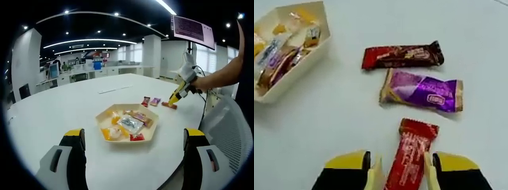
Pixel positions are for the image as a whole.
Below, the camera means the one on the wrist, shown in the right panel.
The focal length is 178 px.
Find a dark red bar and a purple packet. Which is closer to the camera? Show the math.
Dark red bar: at (402, 54), depth ≈ 21.2 cm
Purple packet: at (421, 90), depth ≈ 17.8 cm
Comparison: 17.8 < 21.2
Closer to the camera: purple packet
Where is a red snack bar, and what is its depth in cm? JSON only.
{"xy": [406, 165], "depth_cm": 13.4}
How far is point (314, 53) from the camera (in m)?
0.192
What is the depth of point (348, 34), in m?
0.254
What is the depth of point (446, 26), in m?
0.267
